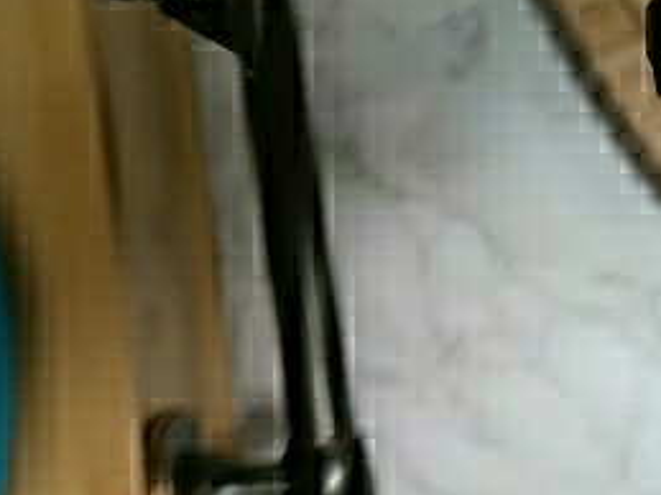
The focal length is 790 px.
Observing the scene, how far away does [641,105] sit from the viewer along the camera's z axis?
1.023 ft

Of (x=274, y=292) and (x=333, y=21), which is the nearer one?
(x=274, y=292)

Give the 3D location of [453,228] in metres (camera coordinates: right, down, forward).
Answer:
(0.051, -0.008, 0.331)

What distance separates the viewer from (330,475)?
23.5 cm

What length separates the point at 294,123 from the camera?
24.8 centimetres

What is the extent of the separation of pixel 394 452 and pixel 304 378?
10.4 centimetres

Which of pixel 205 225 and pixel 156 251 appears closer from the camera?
pixel 156 251

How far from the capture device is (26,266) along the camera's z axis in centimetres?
20.6

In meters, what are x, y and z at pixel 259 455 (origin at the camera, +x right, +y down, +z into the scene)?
(-0.030, 0.087, 0.331)

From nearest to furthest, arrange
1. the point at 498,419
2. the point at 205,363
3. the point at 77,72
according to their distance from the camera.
the point at 77,72 → the point at 205,363 → the point at 498,419

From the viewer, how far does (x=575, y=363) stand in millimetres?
324

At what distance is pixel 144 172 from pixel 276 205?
0.05m

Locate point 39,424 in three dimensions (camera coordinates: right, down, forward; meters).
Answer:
(-0.076, 0.046, 0.203)

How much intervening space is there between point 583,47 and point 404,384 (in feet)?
0.50

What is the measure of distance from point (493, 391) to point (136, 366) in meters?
0.17

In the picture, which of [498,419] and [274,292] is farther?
[498,419]

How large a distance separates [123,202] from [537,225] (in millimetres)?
176

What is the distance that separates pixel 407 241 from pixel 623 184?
9.0 centimetres

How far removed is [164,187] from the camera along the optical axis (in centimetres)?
27.7

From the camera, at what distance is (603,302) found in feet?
1.06

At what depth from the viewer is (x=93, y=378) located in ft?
0.67

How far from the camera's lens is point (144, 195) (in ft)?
0.83

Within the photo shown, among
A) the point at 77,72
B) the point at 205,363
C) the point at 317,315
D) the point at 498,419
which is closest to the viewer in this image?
the point at 77,72
